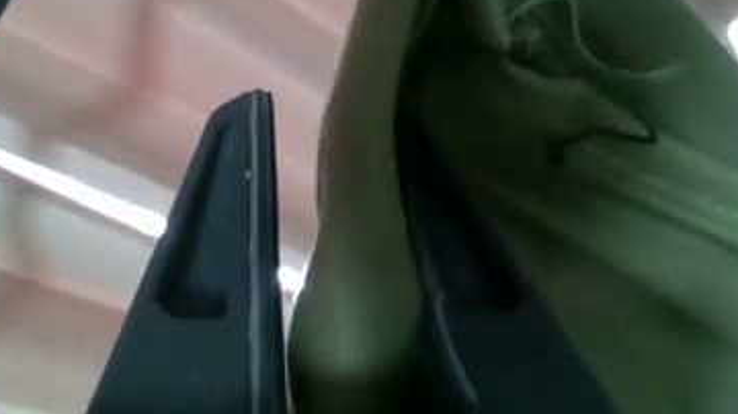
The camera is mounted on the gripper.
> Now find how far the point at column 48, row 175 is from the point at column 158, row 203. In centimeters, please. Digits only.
10.7
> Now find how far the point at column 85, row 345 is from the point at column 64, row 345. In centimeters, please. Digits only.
2.2
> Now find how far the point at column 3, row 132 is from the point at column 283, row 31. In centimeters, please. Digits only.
28.3
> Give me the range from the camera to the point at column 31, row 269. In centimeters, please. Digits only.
61.1
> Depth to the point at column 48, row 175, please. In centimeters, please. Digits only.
54.5
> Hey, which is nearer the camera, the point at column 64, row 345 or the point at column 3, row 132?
point at column 3, row 132
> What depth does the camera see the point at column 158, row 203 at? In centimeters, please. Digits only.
61.4
